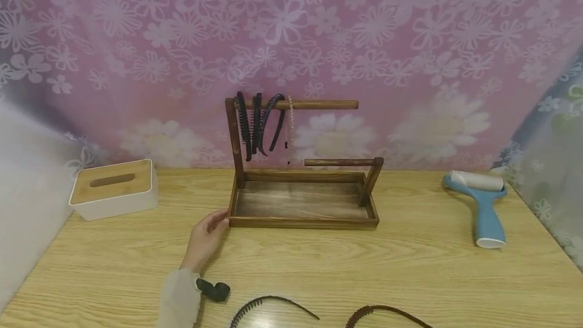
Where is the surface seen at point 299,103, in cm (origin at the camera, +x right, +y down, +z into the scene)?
(1.4, -11.4, 49.5)

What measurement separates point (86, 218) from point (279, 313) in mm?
460

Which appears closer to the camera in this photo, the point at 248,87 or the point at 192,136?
the point at 248,87

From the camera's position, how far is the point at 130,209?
0.590 metres

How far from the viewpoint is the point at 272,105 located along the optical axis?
0.489 meters

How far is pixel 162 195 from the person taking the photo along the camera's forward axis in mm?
642

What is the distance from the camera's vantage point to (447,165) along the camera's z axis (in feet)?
2.341

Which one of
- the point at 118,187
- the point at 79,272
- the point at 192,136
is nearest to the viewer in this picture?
the point at 79,272

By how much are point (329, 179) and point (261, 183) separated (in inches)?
6.15

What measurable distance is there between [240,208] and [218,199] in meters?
0.060

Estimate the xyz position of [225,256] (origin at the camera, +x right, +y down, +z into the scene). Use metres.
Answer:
(-0.126, 0.196, 0.526)

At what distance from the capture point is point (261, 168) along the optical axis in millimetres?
706

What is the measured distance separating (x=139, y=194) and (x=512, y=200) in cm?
81.7

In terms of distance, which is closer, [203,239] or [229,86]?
[203,239]

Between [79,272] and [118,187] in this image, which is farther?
[118,187]

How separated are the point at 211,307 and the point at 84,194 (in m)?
0.374

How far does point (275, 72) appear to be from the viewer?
525 millimetres

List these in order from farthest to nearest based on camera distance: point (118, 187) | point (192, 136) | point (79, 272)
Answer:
point (192, 136), point (118, 187), point (79, 272)

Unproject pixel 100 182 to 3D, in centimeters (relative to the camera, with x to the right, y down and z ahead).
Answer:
(-41.0, 4.2, 58.1)

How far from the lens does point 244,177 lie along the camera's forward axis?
649 millimetres

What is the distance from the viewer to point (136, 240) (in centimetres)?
54.1

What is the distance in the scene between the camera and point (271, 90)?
55.2 centimetres

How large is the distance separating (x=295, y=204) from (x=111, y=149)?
46.0 cm
